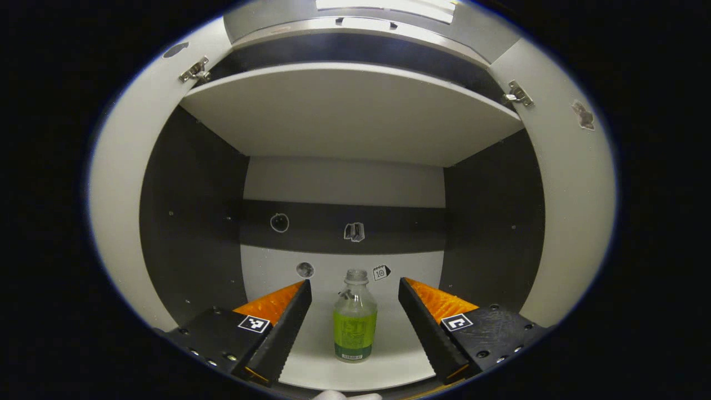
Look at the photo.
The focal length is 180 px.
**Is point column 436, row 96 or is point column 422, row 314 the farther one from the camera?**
point column 436, row 96

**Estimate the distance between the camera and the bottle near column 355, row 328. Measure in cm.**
17.3

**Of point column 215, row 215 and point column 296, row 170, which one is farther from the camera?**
point column 296, row 170

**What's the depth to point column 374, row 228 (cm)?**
36.8

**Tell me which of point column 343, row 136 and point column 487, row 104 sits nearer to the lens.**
point column 487, row 104

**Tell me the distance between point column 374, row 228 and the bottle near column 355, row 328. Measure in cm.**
23.1

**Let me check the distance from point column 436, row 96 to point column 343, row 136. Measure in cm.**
16.6

